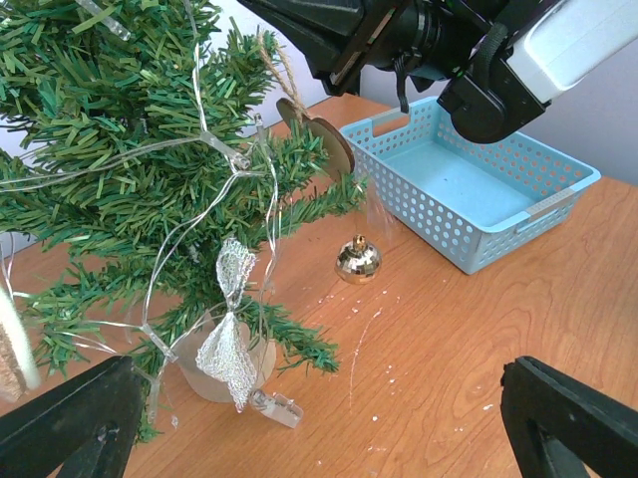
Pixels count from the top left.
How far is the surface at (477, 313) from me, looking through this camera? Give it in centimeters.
The camera is 44 centimeters from the surface at (477, 313).
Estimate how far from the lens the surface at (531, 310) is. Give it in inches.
I'd estimate 17 inches.
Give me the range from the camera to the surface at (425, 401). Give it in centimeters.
I'd say 37 centimeters.
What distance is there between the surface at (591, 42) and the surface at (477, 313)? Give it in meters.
Estimated: 0.28 meters.
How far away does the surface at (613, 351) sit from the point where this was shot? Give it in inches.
That's 16 inches.
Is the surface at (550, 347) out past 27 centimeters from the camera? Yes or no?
Yes.
